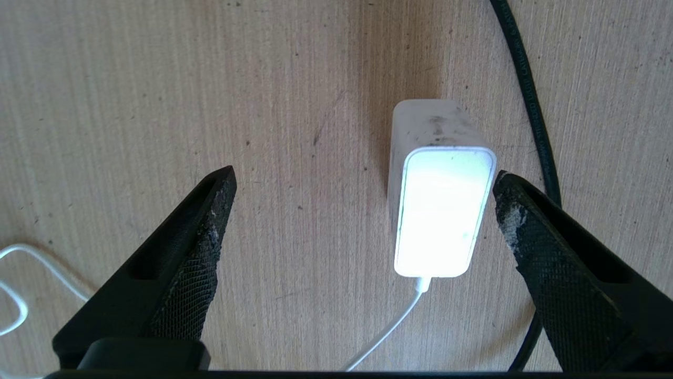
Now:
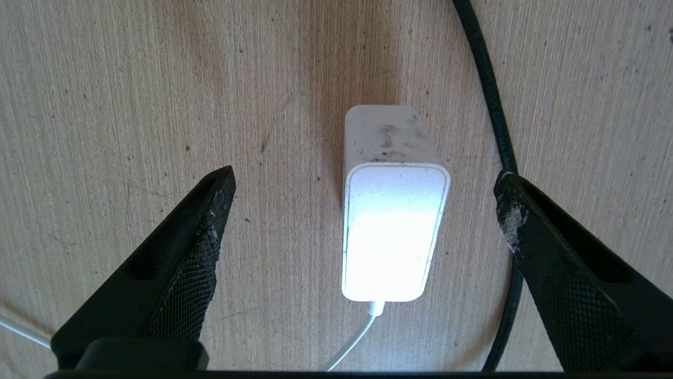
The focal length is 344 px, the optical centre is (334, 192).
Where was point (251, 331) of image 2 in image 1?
[301, 311]
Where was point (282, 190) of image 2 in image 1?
[331, 180]
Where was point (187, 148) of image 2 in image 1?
[247, 143]
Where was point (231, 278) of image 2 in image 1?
[284, 262]
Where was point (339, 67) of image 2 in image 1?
[385, 66]
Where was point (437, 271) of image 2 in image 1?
[476, 254]
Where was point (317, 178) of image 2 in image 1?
[364, 168]
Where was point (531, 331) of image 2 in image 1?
hidden
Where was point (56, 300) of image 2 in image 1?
hidden
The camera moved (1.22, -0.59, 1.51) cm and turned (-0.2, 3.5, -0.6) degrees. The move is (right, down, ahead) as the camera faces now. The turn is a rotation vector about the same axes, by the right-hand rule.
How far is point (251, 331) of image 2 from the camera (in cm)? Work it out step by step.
In image 1: (301, 311)
Lens distortion: small
Corrected for the turn = (301, 311) rotated by (0.2, -3.5, 0.6) degrees = (278, 310)
Parallax in x = 278 - 251 = 27 px
Pixels from centre = 278 - 334 = -56 px
Depth = (focal length * move right - pixels from centre * move ahead) / parallax = (344 * 1.22 - (-56) * 1.51) / 27 = (419.68 - (-84.56)) / 27 = 504.24 / 27 = 18.7 cm
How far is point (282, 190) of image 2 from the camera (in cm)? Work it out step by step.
In image 1: (331, 180)
Lens distortion: small
Corrected for the turn = (331, 180) rotated by (0.2, -3.5, 0.6) degrees = (310, 179)
Parallax in x = 310 - 282 = 28 px
Pixels from centre = 310 - 334 = -24 px
Depth = (focal length * move right - pixels from centre * move ahead) / parallax = (344 * 1.22 - (-24) * 1.51) / 28 = (419.68 - (-36.24)) / 28 = 455.92 / 28 = 16.3 cm
